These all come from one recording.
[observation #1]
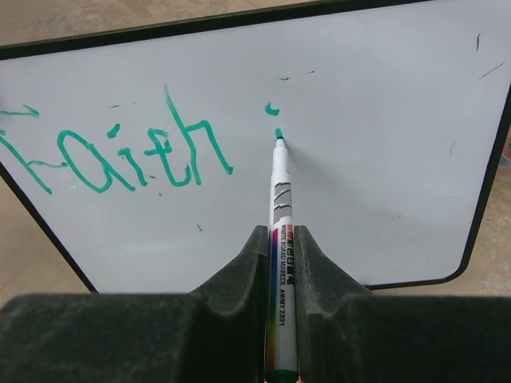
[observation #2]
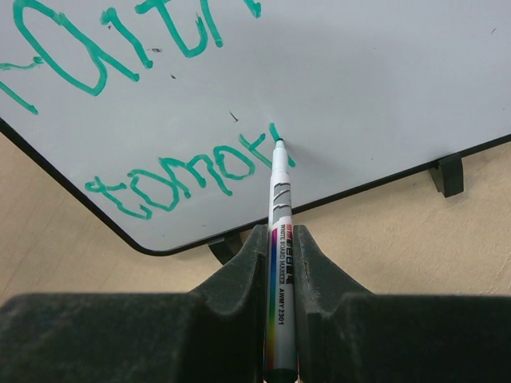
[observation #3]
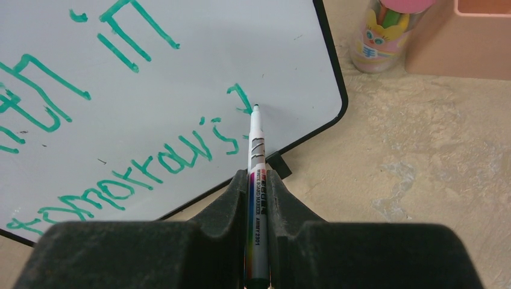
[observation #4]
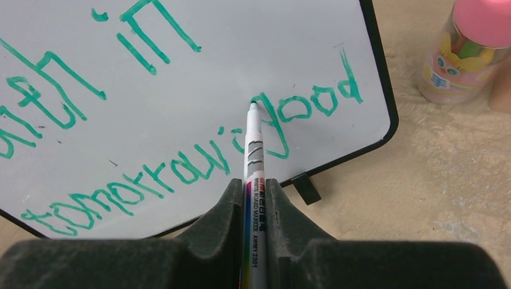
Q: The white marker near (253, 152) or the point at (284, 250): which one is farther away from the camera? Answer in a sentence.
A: The white marker near (253, 152) is more distant.
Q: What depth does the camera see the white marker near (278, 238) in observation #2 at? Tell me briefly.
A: Around 12.4 centimeters.
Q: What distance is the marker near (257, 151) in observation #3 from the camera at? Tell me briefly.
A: About 15.6 centimeters from the camera.
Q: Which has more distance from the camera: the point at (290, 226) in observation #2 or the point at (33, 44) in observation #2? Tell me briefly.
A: Probably the point at (33, 44) in observation #2.
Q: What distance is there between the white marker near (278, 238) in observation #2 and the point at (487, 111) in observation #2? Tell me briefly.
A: Close to 15.5 centimeters.
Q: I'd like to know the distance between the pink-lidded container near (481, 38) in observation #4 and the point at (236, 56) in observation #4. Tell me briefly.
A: Just about 12.9 centimeters.
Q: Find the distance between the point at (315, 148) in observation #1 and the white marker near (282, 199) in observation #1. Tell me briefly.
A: Close to 5.3 centimeters.
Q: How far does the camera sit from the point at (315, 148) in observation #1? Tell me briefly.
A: Maybe 19.5 centimeters.
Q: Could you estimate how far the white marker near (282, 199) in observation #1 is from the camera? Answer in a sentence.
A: The camera is 15.5 centimeters from the white marker near (282, 199) in observation #1.
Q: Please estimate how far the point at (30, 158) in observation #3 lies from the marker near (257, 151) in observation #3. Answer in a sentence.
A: I'd say 15.8 centimeters.
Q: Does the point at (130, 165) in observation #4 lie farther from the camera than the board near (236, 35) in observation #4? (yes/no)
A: yes
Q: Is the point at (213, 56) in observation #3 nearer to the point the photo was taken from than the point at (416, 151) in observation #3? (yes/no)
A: yes
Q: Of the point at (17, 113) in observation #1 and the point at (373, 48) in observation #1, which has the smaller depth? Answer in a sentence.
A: The nearer one is the point at (373, 48) in observation #1.
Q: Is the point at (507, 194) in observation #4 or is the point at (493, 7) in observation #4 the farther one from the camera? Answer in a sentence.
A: The point at (507, 194) in observation #4 is farther.
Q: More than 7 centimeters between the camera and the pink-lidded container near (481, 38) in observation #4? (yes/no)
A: yes
